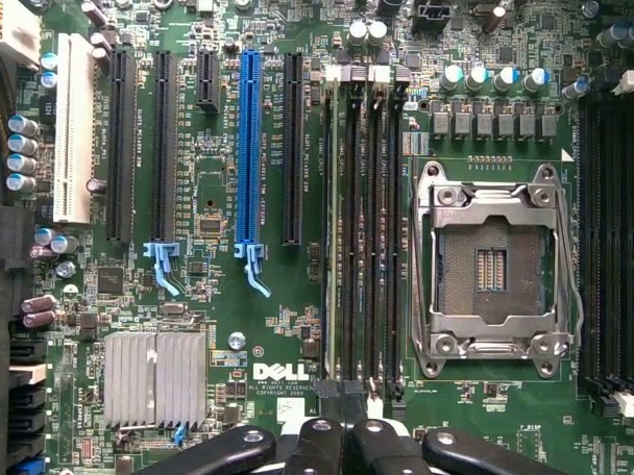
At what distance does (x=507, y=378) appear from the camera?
0.646ft

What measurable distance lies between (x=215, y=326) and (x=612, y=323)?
0.626 feet

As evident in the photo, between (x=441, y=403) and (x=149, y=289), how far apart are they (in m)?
0.151

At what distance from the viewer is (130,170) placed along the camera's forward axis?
197mm

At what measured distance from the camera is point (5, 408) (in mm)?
170

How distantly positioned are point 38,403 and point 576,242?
0.883 ft

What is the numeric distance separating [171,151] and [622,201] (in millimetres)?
220

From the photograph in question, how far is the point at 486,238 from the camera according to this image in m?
0.196

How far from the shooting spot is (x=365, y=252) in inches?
7.71

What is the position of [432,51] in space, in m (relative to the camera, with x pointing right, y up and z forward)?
(0.057, 0.092, 0.201)

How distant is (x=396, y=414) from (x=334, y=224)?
95mm

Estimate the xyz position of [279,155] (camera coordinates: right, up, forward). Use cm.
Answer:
(-1.8, 4.0, 20.0)

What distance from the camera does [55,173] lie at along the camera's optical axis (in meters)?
0.183

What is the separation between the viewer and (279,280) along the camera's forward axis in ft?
0.649

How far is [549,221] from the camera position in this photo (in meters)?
0.191

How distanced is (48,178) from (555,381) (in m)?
0.266

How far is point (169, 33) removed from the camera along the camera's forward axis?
201 mm

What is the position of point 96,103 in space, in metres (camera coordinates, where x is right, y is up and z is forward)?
(-0.107, 0.065, 0.199)
